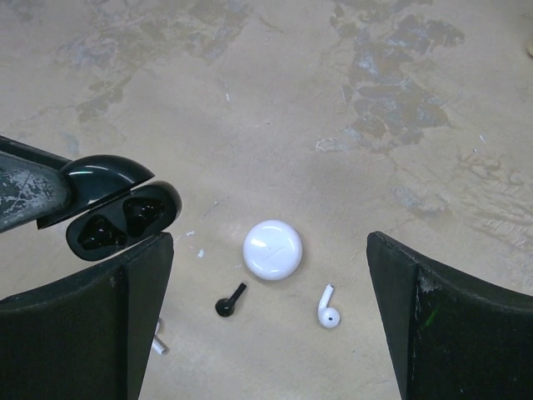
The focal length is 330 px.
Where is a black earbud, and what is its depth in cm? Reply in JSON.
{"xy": [225, 307], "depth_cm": 27.1}
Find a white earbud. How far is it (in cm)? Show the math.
Location: (328, 316)
Endpoints: (323, 292), (331, 328)
Size in pixels = sqrt((331 - 323)^2 + (328 - 292)^2) = 37 px
Physical size: about 2.8 cm
Depth = focal length * physical size / size in pixels = 330 * 2.8 / 37 = 25.0 cm
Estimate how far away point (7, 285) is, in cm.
32.6
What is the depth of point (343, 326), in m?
0.260
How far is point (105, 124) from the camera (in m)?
0.349
